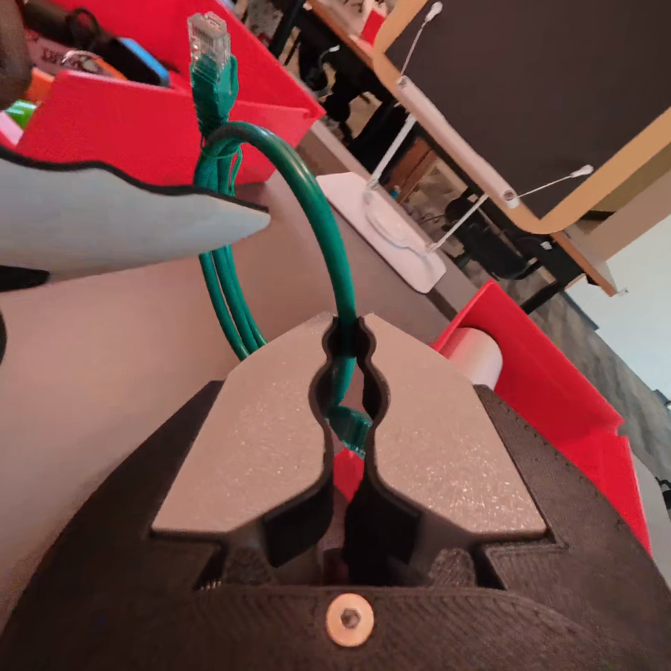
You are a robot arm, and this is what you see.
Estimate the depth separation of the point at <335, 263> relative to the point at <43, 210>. 3.5 cm
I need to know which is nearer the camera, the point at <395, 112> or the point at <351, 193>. the point at <351, 193>
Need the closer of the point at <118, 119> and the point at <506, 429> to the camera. the point at <506, 429>
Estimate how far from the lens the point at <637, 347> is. 419.9 cm
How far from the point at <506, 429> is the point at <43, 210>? 10.5 cm
